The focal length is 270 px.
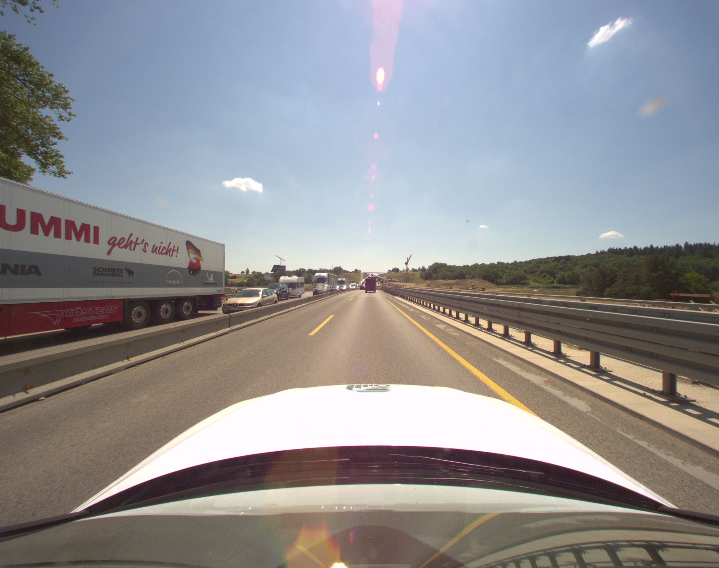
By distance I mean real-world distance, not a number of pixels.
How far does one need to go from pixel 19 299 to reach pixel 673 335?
12190 millimetres

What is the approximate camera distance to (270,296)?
1514 centimetres

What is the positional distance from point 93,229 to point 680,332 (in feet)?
42.9

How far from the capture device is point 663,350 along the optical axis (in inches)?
129

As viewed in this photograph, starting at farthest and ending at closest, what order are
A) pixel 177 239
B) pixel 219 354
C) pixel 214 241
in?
pixel 214 241, pixel 177 239, pixel 219 354

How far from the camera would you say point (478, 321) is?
31.8 ft

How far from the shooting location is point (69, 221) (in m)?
7.35

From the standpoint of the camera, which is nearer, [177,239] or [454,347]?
[454,347]

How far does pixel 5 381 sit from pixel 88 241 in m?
6.41

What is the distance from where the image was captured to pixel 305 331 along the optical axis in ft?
29.2

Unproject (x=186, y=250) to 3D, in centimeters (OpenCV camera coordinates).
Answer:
(-806, -144, 1217)

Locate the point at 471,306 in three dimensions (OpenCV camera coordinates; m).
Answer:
(3.70, 0.81, 9.31)

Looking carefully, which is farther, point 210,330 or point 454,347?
point 210,330

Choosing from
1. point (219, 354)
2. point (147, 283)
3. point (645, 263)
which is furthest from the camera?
point (645, 263)

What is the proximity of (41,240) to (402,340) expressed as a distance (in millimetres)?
9517

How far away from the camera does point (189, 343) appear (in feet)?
22.2

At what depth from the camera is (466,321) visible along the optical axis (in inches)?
409

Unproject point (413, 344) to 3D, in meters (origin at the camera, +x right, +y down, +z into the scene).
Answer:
(1.24, 1.55, 6.88)

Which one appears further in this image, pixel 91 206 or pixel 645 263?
pixel 645 263

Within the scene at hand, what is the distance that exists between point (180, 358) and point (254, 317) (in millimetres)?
5173

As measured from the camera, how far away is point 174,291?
37.5 feet

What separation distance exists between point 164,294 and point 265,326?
4.46 metres

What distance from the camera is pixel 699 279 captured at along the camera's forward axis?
71.0 m
